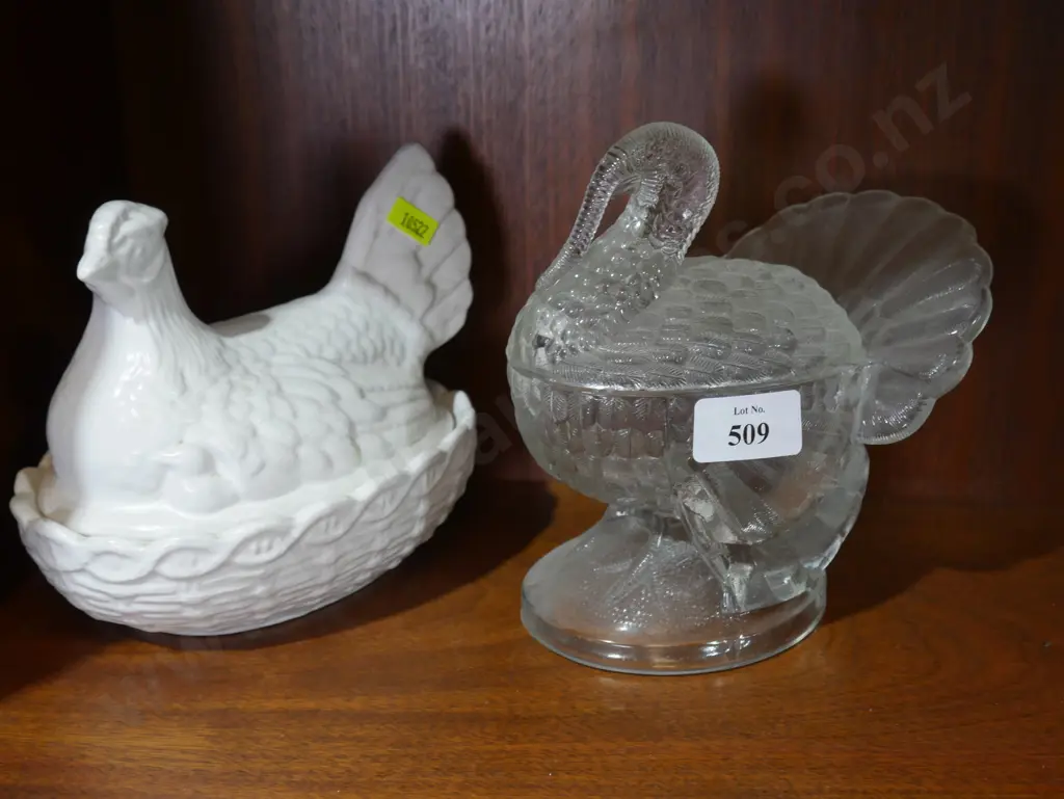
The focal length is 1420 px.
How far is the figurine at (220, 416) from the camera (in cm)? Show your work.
Edge pixels: (157, 208), (157, 633)
True span ~ 16.3 cm
Span in pixels = 633 - 208 = 425 px
Depth = focal length * true span / span in pixels = 1420 * 16.3 / 425 = 54.5 cm
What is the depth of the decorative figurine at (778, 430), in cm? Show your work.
Edge pixels: (864, 192), (612, 672)
True span ~ 19.8 cm
Span in pixels = sqrt((864 - 612)**2 + (672 - 192)**2) = 542 px
Depth = focal length * true span / span in pixels = 1420 * 19.8 / 542 = 51.9 cm
